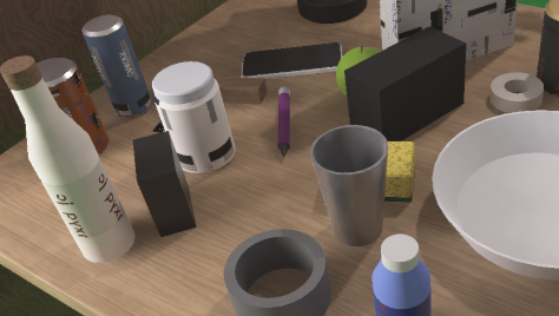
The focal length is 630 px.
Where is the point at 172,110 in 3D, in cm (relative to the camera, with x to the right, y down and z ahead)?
(-12.0, -5.3, 73.6)

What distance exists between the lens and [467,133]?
0.711m

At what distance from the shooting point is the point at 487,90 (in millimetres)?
840

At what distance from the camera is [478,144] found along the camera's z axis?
717 mm

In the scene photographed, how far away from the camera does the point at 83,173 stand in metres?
0.639

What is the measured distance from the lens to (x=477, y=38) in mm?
884

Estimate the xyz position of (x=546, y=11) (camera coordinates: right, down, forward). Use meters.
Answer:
(0.325, -0.179, 0.765)

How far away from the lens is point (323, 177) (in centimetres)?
60.4

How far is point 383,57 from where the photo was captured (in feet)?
2.535

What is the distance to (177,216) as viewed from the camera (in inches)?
27.94

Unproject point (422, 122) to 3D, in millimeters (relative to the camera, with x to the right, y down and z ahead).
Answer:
(180, -45, 792)

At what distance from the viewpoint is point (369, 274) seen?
0.631 m

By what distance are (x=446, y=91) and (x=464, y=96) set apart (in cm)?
4.0

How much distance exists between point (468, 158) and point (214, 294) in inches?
12.66
